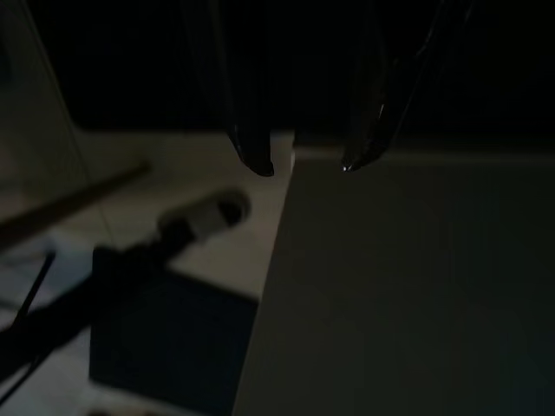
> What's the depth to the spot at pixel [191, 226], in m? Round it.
Its depth is about 0.68 m.
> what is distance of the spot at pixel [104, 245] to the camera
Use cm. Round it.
It's 71 cm away.
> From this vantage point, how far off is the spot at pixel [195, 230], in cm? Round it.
The camera is 68 cm from the spot at pixel [195, 230].
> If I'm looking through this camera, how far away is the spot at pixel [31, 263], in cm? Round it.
77 cm or so.
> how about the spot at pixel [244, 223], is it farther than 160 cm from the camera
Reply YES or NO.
NO
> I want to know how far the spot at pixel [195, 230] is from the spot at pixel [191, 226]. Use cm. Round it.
Just about 1 cm.
